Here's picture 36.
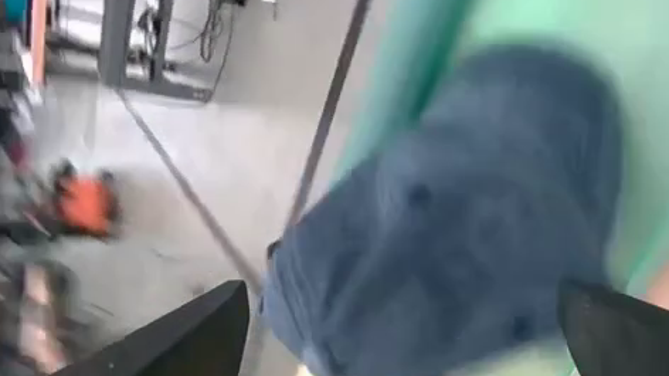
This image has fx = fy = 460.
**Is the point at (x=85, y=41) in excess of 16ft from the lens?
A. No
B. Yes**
A.

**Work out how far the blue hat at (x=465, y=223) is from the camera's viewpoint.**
0.5ft

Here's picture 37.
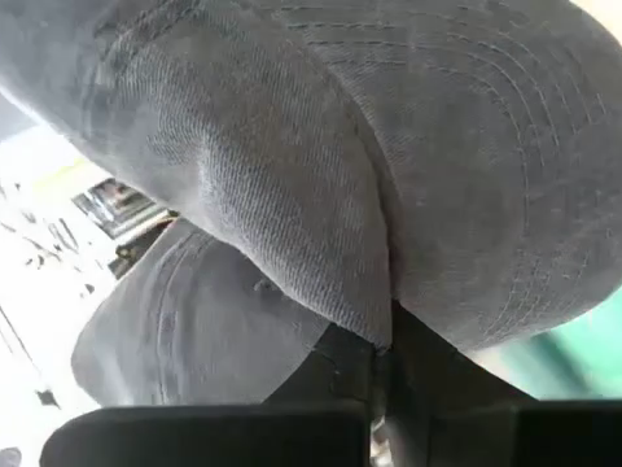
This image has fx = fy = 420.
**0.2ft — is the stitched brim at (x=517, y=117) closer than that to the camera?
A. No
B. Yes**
A.

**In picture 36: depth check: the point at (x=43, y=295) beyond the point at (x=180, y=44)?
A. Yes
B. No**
B.

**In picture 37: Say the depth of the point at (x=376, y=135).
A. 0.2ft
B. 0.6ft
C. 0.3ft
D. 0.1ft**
C.

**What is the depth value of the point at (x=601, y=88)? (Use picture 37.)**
0.4ft

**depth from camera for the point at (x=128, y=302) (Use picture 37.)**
0.4ft

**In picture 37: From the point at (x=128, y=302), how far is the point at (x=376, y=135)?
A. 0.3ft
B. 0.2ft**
A.

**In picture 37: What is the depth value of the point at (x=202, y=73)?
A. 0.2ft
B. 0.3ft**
B.

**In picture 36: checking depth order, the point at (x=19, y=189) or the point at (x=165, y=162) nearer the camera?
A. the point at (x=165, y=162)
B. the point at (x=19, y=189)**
A.

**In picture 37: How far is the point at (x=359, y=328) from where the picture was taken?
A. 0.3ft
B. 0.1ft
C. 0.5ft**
A.

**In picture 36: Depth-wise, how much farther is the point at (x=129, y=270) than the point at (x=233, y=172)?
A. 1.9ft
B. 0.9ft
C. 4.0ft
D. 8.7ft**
C.

